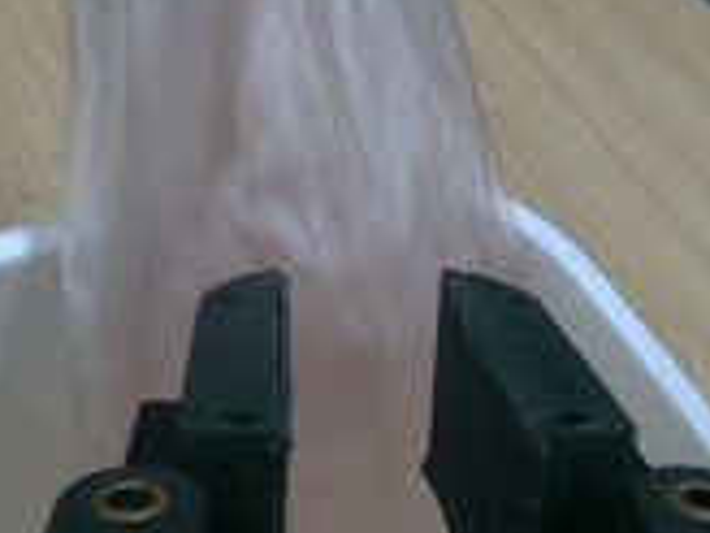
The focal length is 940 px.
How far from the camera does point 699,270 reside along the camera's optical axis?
40.7cm

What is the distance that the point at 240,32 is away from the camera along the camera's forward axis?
14.5 centimetres

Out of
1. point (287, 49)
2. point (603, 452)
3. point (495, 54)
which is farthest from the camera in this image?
point (495, 54)

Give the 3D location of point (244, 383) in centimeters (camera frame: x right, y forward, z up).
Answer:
(-1.0, 8.1, -1.0)

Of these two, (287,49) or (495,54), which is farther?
(495,54)

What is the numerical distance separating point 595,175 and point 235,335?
364mm

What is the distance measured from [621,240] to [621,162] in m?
0.05

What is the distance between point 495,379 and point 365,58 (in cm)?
7.5

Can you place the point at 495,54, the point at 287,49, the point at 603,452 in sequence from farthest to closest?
1. the point at 495,54
2. the point at 287,49
3. the point at 603,452

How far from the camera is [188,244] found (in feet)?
0.46

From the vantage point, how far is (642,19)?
0.53 meters

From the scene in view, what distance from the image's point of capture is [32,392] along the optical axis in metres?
0.15

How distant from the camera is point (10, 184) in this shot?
0.35 meters

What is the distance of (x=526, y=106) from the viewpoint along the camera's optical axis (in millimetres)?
454

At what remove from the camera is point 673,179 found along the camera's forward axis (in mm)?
444

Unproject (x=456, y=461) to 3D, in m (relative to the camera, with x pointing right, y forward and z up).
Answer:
(0.010, 0.090, -0.019)

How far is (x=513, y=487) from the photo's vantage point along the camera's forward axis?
0.258 ft

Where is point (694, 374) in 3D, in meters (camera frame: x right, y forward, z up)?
(0.129, 0.369, -0.042)

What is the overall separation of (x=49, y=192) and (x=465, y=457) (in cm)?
29.7

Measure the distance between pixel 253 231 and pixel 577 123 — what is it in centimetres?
34.3

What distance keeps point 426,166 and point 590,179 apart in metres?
0.30

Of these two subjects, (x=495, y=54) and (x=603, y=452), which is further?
(x=495, y=54)
